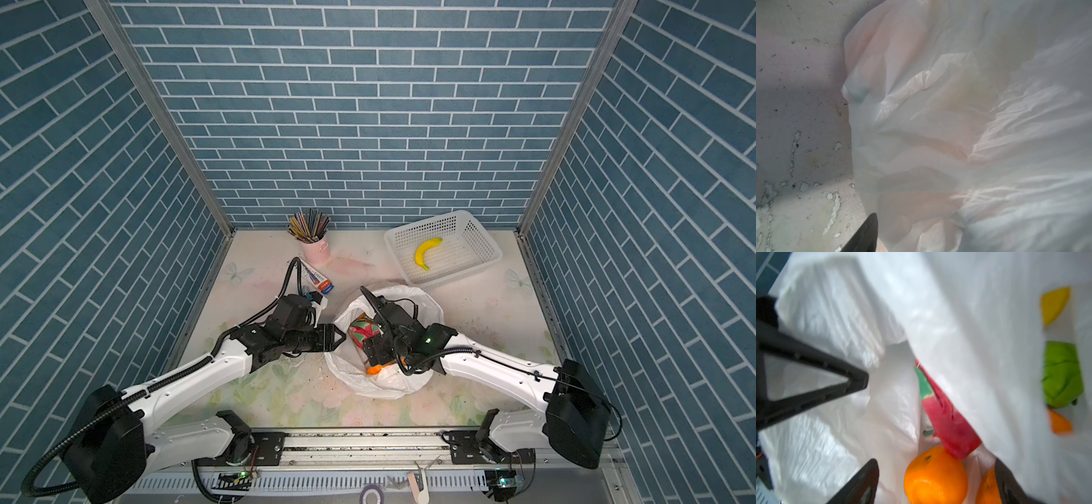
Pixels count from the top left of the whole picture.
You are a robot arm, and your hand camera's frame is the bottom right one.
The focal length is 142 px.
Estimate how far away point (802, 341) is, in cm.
8.1
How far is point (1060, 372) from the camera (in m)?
0.149
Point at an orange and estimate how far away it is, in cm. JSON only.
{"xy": [935, 474], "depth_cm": 14.7}
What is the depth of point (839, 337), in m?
0.090
